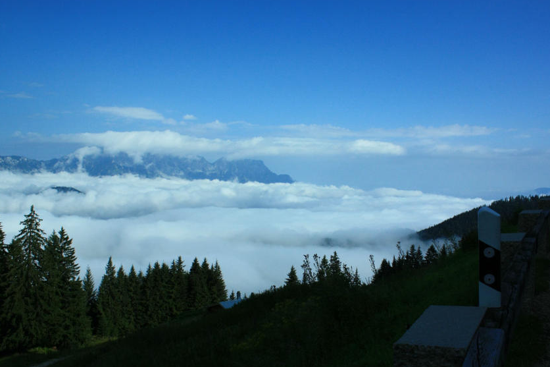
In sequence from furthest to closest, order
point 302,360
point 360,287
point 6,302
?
1. point 6,302
2. point 360,287
3. point 302,360

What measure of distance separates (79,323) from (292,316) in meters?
51.5

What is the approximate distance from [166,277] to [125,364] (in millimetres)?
67699

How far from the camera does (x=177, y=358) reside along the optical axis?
10.4 m

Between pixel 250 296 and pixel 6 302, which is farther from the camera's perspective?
pixel 6 302

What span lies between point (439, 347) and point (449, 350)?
74 millimetres

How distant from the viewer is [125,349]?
13.8 m

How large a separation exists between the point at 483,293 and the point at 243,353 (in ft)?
20.8

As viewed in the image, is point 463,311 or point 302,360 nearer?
point 463,311

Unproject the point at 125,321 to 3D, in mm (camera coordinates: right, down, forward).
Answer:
(-27324, 25264, 72047)

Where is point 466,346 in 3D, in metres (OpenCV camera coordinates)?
(1.44, 1.23, 2.96)

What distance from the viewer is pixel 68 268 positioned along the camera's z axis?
5606cm

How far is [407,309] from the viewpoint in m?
7.97

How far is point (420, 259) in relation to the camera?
2100 centimetres

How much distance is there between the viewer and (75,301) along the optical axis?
52.8 meters

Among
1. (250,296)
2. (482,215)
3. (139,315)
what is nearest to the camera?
(482,215)

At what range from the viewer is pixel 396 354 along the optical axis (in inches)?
126

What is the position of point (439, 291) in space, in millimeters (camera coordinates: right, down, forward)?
(3484, 2283, 8320)

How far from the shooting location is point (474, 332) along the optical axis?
3239 millimetres

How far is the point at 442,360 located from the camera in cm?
303

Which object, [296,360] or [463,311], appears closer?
[463,311]

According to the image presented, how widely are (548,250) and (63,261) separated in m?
59.7

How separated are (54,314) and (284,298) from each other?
44.2 metres
